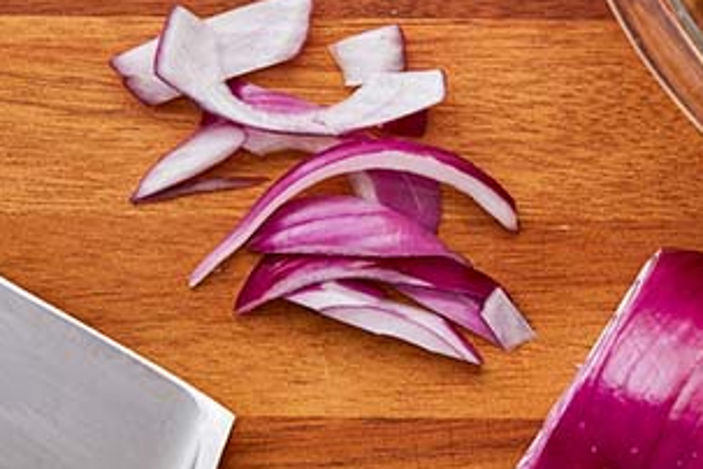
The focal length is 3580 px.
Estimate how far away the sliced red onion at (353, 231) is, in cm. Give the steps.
Edge pixels: (250, 244), (453, 252)
Real size: about 4.7 cm
Size in the image = sqrt((453 - 250)^2 + (252 - 244)^2) = 203 px
Distance from the camera = focal length * real size / size in the image = 3580 * 4.7 / 203 = 82.9 cm
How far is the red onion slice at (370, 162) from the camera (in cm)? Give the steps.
Edge pixels: (189, 273), (519, 215)
Real size: about 7.7 cm
Size in the image = sqrt((519 - 189)^2 + (273 - 215)^2) = 335 px
Distance from the camera = focal length * real size / size in the image = 3580 * 7.7 / 335 = 82.3 cm
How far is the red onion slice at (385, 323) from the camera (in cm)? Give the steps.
Edge pixels: (290, 295), (481, 364)
Real size: about 4.7 cm
Size in the image = sqrt((481 - 290)^2 + (364 - 295)^2) = 203 px
Distance from the camera = focal length * real size / size in the image = 3580 * 4.7 / 203 = 82.9 cm
